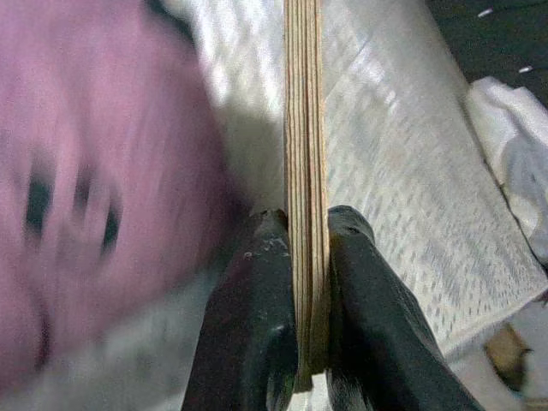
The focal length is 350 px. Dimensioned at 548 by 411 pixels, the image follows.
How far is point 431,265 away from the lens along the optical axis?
1.177ft

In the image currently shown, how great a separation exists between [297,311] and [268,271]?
0.01 metres

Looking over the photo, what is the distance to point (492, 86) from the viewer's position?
911 millimetres

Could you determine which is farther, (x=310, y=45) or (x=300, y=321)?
(x=310, y=45)

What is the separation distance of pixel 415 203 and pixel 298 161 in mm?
354

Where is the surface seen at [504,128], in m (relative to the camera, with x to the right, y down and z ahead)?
(0.586, -0.193, 0.889)

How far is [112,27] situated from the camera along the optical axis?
0.18 m

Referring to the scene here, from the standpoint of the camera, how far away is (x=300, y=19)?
9.4 centimetres

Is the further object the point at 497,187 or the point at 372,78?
the point at 497,187

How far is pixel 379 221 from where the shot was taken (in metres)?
0.33

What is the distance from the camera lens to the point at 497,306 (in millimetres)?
432

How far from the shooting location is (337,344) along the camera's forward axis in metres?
0.07

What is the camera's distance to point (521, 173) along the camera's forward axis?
0.87m

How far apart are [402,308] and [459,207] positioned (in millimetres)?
502

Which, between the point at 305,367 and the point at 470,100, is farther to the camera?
the point at 470,100

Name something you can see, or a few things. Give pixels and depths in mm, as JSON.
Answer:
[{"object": "book", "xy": [305, 172], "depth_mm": 79}]

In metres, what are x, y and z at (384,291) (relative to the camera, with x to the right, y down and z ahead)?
(0.019, 0.015, 0.062)

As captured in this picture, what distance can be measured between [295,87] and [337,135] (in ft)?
0.87
